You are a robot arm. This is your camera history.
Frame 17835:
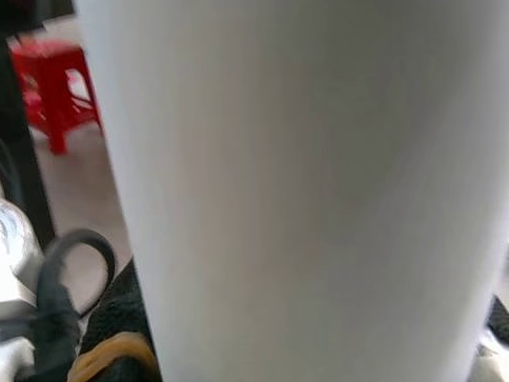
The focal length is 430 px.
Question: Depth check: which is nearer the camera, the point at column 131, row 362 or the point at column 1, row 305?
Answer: The point at column 131, row 362

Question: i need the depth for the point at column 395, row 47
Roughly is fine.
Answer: 4 cm

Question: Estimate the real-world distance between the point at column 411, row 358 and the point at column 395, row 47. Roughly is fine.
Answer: 4 cm

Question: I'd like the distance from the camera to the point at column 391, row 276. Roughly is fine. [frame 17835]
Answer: 5 cm

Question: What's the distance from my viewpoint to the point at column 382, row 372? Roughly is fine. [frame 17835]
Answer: 6 cm

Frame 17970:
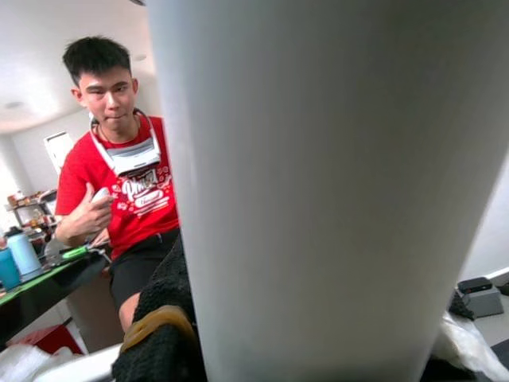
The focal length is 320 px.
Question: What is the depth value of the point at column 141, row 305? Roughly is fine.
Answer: 7 cm

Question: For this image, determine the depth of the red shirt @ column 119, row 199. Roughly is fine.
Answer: 99 cm

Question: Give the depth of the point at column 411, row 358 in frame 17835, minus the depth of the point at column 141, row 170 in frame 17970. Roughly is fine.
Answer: -94 cm

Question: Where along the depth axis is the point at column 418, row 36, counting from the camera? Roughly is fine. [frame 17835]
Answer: 4 cm

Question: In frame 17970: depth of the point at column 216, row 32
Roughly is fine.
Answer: 5 cm

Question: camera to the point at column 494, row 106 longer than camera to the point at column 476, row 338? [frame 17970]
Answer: Nope

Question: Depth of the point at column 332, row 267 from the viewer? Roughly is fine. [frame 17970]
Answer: 5 cm

